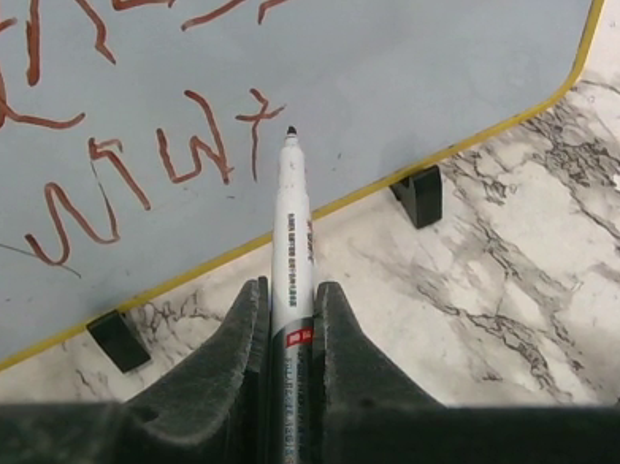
- the spot at (379, 122) vs the spot at (368, 35) nearer camera: The spot at (368, 35)
- the spot at (425, 239) vs the spot at (160, 238) nearer camera: The spot at (160, 238)
- the spot at (135, 133) vs the spot at (241, 403) nearer camera: The spot at (241, 403)
- distance from the spot at (574, 396) to the spot at (425, 239): 0.089 m
- measured distance the spot at (160, 238) to the spot at (135, 133): 0.054 m
- the spot at (379, 122) to the spot at (241, 403) straight line: 0.175 m
- sensor-to-spot at (574, 396) distance: 0.251 m
